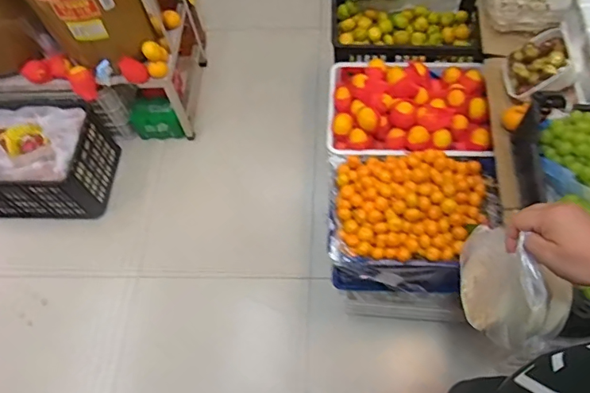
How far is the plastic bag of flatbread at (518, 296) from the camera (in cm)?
57.8
